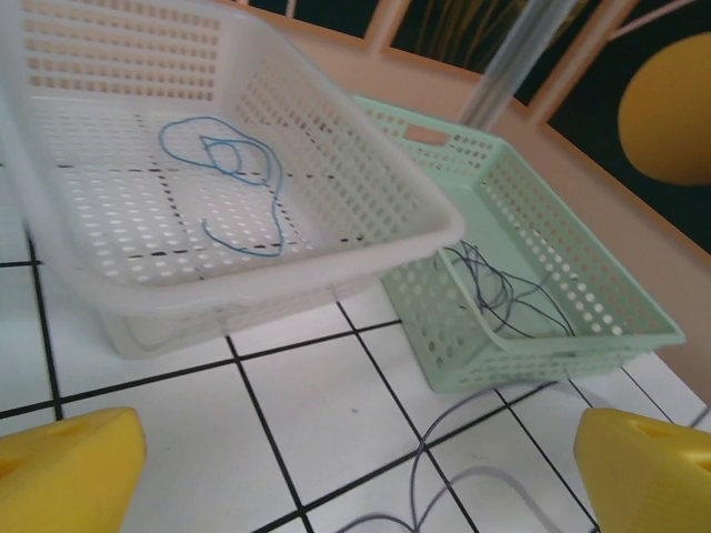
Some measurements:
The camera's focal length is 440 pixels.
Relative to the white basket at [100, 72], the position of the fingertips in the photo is lower.
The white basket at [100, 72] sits 44 centimetres from the gripper's fingertips.
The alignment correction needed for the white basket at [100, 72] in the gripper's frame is 23 centimetres to the left and 6 centimetres up.
